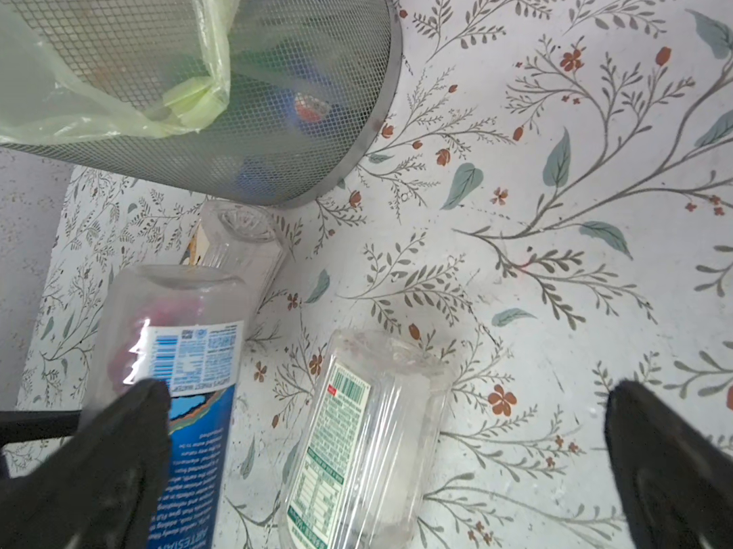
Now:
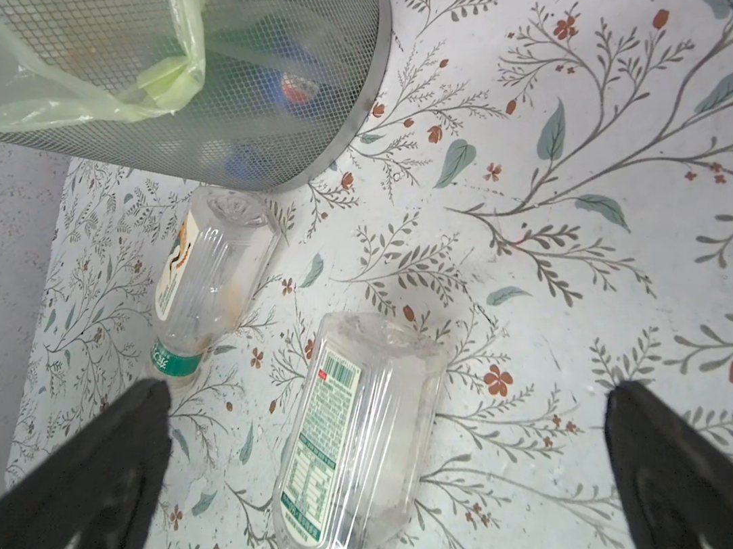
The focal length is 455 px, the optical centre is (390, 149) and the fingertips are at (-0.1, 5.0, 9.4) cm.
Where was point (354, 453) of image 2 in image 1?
[361, 469]
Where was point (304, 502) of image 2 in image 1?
[311, 515]
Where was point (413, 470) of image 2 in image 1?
[416, 487]
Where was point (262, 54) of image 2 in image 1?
[280, 75]
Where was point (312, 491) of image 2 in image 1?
[319, 505]
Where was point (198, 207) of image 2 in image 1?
[208, 220]
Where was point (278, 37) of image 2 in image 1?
[296, 59]
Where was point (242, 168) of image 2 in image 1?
[253, 183]
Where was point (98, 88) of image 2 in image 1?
[127, 105]
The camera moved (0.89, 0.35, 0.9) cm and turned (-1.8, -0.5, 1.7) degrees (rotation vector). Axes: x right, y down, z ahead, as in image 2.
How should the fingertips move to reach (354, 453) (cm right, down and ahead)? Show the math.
In image 1: (361, 469)
Lens distortion: small
Without the rotation = (361, 469) rotated by (1.8, 0.5, -1.7) degrees = (375, 449)
Shift in x = 375 - 354 = 21 px
Pixels from centre = 375 - 390 = -15 px
Depth = (focal length · move right - pixels from centre · move ahead) / shift = (455 · 0.89 - (-15) · 0.9) / 21 = (404.95 - (-13.5)) / 21 = 418.45 / 21 = 19.9 cm
Right of the camera ≈ -1.6 cm
Down from the camera ≈ 12.5 cm
Offset = (right, down, depth) - fingertips = (-1.6, 12.5, 19.9) - (-0.1, 5.0, 9.4) = (-1.5, 7.5, 10.5) cm
Between the fingers? no
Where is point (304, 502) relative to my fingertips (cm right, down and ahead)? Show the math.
In image 1: (311, 515)
Lens distortion: small
Without the rotation = (311, 515) rotated by (1.8, 0.5, -1.7) degrees = (327, 494)
Shift in x = 327 - 304 = 23 px
Pixels from centre = 327 - 390 = -63 px
Depth = (focal length · move right - pixels from centre · move ahead) / shift = (455 · 0.89 - (-63) · 0.9) / 23 = (404.95 - (-56.7)) / 23 = 461.65 / 23 = 20.1 cm
Right of the camera ≈ -3.8 cm
Down from the camera ≈ 14.7 cm
Offset = (right, down, depth) - fingertips = (-3.8, 14.7, 20.1) - (-0.1, 5.0, 9.4) = (-3.7, 9.7, 10.7) cm
Between the fingers? no
